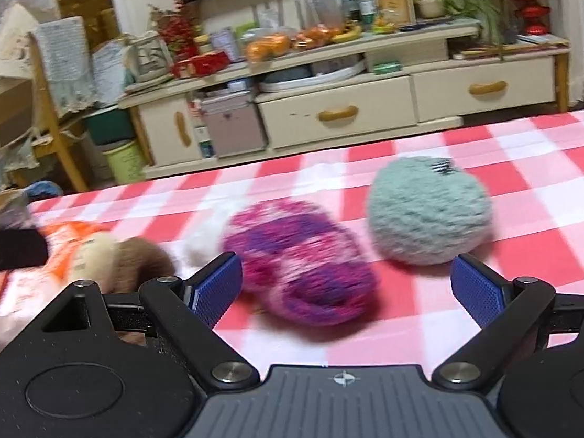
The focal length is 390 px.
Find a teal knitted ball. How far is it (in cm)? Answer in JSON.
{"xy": [429, 212], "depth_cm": 21.8}
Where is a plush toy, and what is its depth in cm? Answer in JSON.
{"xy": [307, 271], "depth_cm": 18.9}
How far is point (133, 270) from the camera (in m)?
0.200
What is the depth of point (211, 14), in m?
1.441
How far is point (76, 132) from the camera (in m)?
1.395
